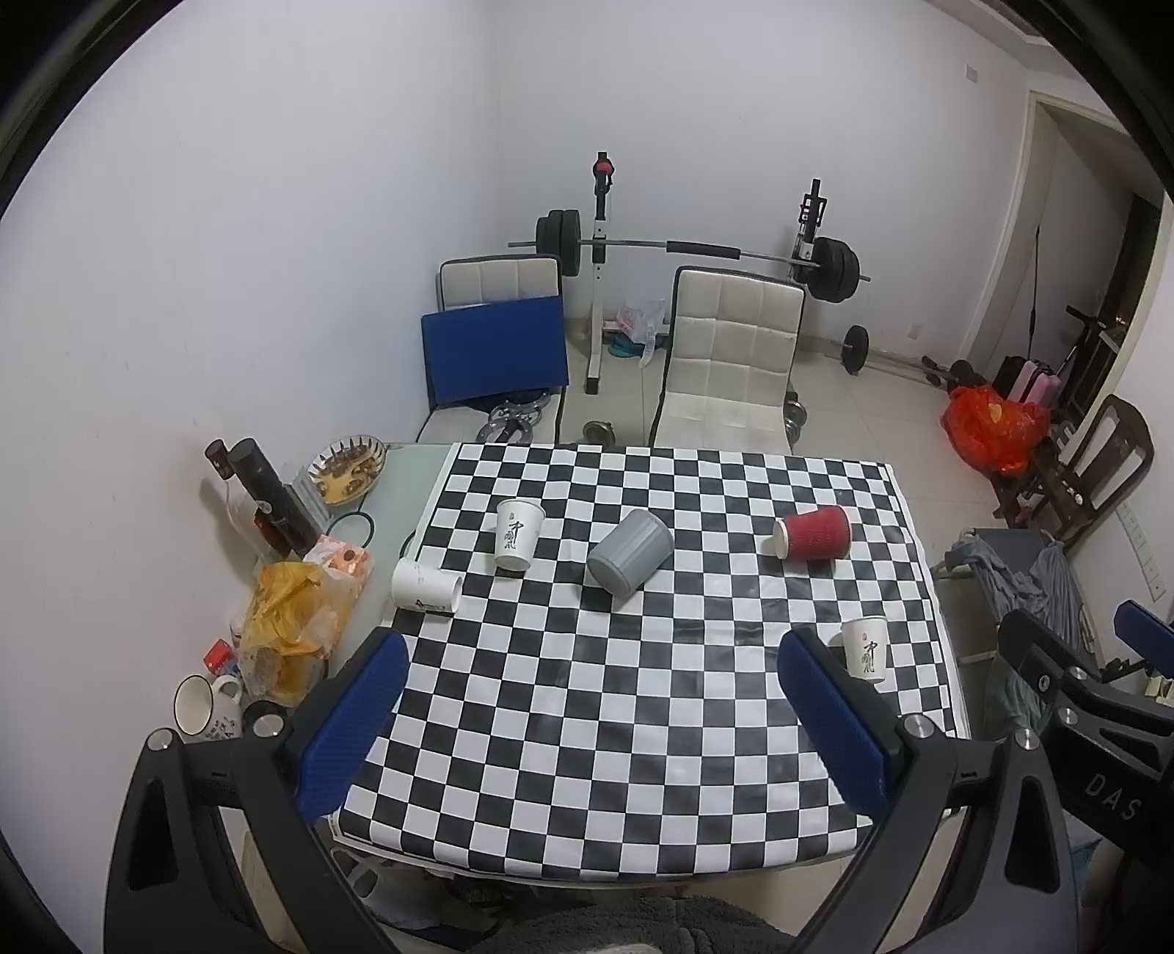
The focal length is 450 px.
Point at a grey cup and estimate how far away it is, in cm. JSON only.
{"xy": [629, 560], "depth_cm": 58.1}
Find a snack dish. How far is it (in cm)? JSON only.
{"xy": [347, 470], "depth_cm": 77.8}
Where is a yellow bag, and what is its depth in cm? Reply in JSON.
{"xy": [294, 624], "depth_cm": 41.1}
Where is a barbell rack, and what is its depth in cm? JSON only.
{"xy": [705, 250], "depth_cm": 174.3}
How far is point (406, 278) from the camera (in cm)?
107.1
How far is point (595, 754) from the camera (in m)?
0.483
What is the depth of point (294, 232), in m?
0.581
